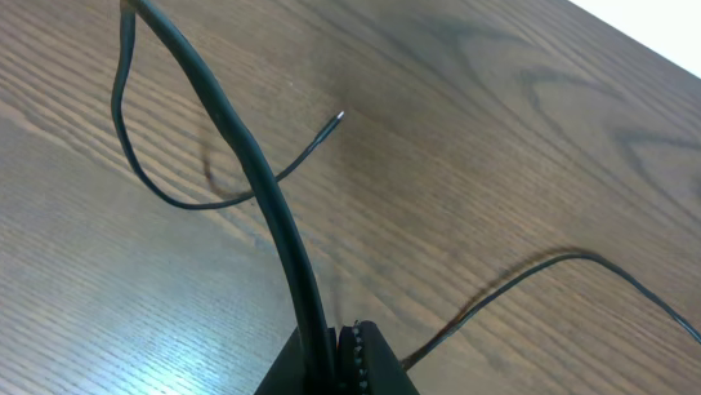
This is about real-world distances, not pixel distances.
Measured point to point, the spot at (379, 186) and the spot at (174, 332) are 20.1 centimetres apart.
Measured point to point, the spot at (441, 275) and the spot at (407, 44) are 20.8 centimetres apart.
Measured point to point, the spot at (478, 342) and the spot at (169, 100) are 32.9 centimetres apart.
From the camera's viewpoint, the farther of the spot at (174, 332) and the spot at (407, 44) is the spot at (407, 44).
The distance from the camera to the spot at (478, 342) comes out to 35.8 centimetres.
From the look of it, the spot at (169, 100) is 34.0 centimetres from the camera.
